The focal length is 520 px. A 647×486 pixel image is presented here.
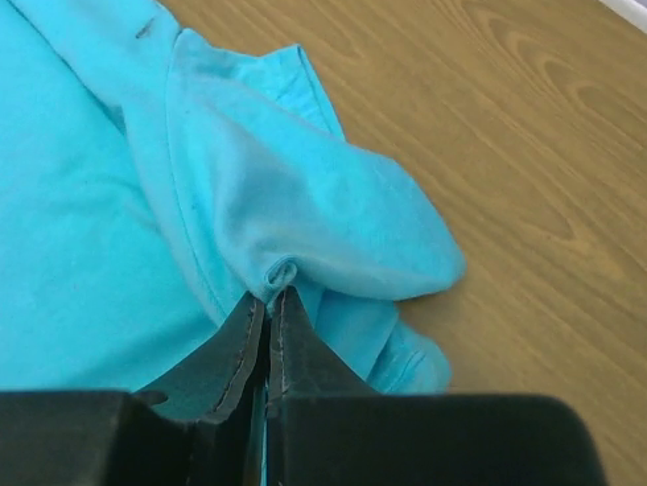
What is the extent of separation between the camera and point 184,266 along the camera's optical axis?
225mm

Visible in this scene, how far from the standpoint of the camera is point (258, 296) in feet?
0.444

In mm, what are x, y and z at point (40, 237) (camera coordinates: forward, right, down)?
(251, -141, -3)

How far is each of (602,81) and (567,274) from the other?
119mm

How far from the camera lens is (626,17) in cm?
31.7

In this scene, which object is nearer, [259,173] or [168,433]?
[168,433]

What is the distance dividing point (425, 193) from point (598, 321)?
0.102 m

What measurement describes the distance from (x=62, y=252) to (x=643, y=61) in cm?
33.6

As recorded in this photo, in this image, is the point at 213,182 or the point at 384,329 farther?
the point at 384,329

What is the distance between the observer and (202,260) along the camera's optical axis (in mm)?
220

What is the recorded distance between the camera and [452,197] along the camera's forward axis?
0.273 m

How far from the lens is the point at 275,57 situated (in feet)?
0.947

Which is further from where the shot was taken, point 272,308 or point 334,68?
point 334,68

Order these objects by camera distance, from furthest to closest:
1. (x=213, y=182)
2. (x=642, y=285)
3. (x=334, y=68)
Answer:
(x=334, y=68), (x=642, y=285), (x=213, y=182)

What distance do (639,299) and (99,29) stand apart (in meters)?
0.309

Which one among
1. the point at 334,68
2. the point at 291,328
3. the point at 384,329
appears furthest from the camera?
the point at 334,68

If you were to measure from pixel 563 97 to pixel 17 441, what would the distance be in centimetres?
31.9

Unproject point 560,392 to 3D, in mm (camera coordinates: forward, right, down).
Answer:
(245, 108, 68)

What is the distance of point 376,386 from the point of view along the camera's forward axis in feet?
0.773

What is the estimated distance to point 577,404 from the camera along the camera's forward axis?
0.800 ft

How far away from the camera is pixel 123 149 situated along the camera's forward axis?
268 millimetres

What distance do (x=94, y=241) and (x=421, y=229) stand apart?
0.528 ft

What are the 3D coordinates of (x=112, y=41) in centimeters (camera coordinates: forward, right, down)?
(26.8, -11.2, -10.7)
